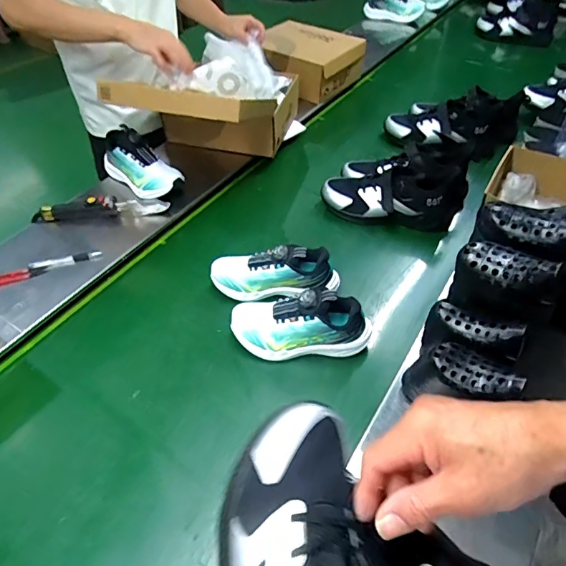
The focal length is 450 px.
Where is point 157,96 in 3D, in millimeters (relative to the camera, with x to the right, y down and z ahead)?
(-238, -353, 858)

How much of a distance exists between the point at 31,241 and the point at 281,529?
82.1cm

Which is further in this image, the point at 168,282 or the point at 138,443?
the point at 168,282

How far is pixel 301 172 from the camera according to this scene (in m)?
1.17

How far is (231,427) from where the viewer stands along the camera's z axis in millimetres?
702

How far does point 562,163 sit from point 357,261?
49.4cm

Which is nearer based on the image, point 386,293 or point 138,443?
point 138,443

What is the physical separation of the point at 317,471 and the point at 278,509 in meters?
0.04

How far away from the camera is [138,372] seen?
756 millimetres

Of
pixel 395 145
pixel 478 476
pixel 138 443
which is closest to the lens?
pixel 478 476

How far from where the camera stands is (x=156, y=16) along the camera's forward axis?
1.08 metres

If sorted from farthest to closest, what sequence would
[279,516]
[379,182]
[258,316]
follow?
[379,182] → [258,316] → [279,516]

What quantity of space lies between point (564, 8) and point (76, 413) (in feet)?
7.88

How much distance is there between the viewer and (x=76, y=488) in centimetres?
62.0

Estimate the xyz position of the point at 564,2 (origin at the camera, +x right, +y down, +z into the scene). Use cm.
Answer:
(119.8, -119.2, 193.0)

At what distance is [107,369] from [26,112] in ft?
6.35

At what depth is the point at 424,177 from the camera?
3.135ft

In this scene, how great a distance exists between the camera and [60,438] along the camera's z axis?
675 millimetres

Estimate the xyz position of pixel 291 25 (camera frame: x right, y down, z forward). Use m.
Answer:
(0.025, -0.775, 1.366)

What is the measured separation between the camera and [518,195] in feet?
3.22

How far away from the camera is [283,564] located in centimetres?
32.7

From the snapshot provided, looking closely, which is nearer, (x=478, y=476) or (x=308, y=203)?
(x=478, y=476)

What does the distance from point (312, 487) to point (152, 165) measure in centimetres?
83.1
